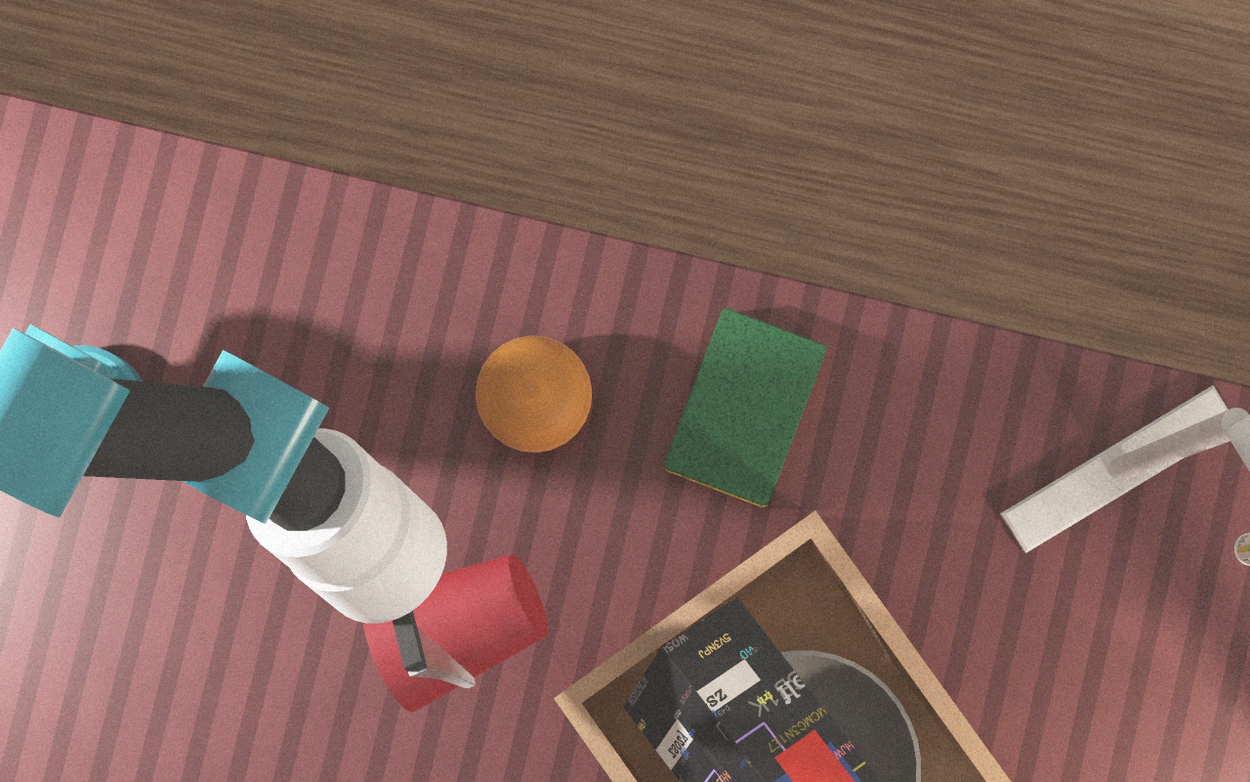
From where the picture was taken, the cup near (465, 626) is about 1.63 metres away.
The front-to-back separation from pixel (37, 427) back to pixel (1101, 477) is 0.55 metres.
Along the camera's viewing axis, the sponge near (744, 408) is 1.81 metres out.
Relative to the camera, pixel (740, 748) sits at a depth of 1.65 metres.
Pixel (628, 646) appears at a camera distance of 1.76 metres.
Of the two, pixel (722, 777) and pixel (705, 169), the farther is pixel (705, 169).
The photo places pixel (584, 376) at a depth of 1.80 metres.
